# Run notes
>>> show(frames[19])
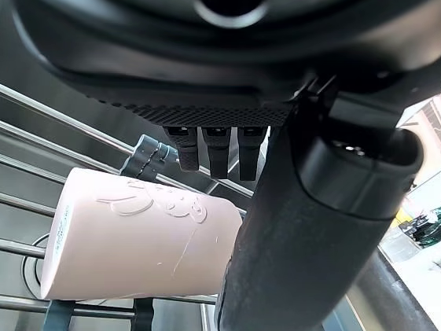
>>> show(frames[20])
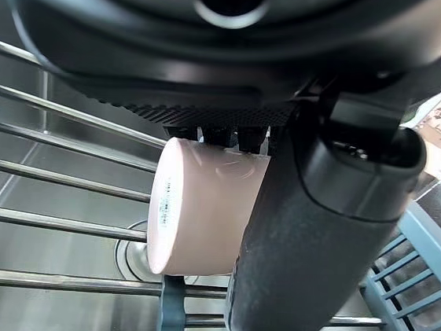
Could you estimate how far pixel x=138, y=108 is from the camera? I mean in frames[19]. 3.1 inches.
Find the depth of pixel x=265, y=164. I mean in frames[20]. 4.4 inches.
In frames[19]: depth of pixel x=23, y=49 10.3 inches.
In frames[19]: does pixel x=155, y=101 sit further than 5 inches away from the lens No.
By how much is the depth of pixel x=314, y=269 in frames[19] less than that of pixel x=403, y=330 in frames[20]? 4.8 inches.
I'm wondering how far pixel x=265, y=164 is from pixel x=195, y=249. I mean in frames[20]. 2.0 inches.
